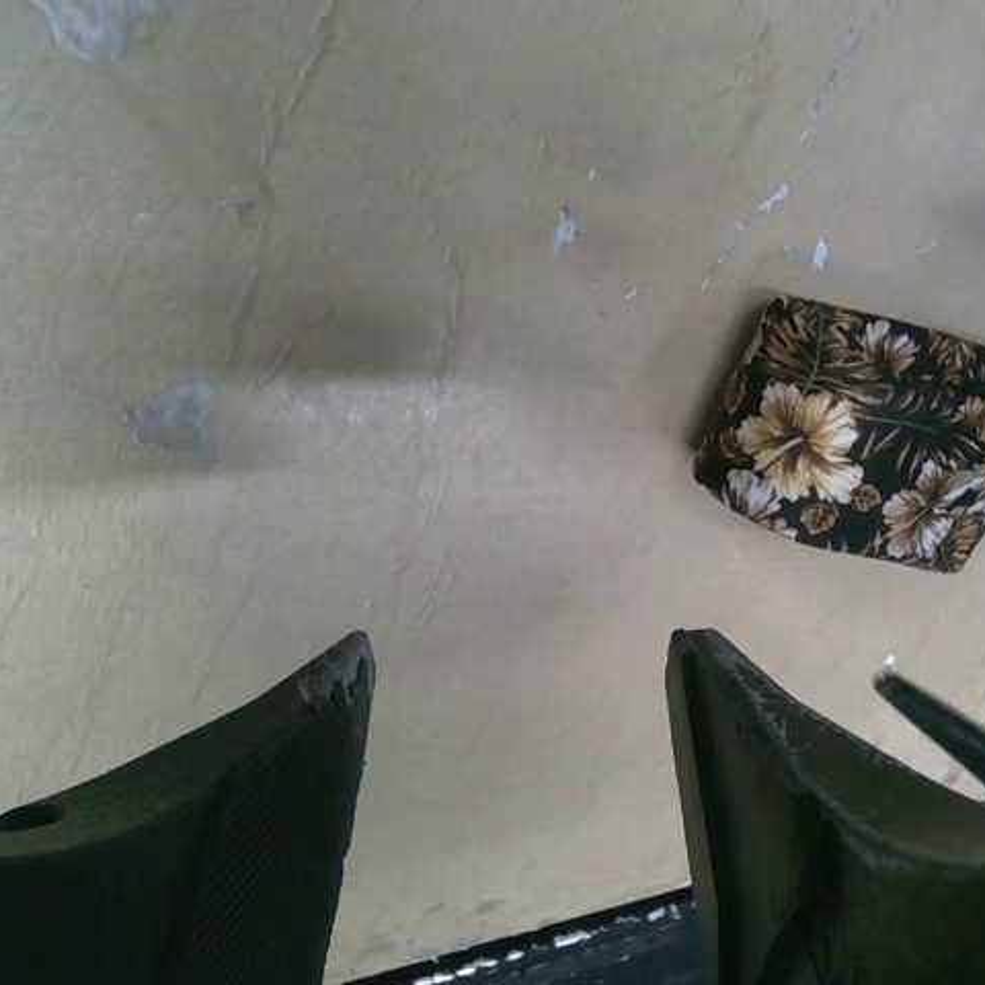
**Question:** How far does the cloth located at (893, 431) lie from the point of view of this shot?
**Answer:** The cloth sits about 7.7 inches away.

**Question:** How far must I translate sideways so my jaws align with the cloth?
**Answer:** Looks like 3.0 inches to the right.

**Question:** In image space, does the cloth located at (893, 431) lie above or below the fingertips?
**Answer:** In the photo, the cloth located at (893, 431) is above the fingertips.

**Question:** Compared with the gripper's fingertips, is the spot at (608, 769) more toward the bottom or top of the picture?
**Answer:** The spot at (608, 769) is closer to the bottom edge than the gripper's fingertips.

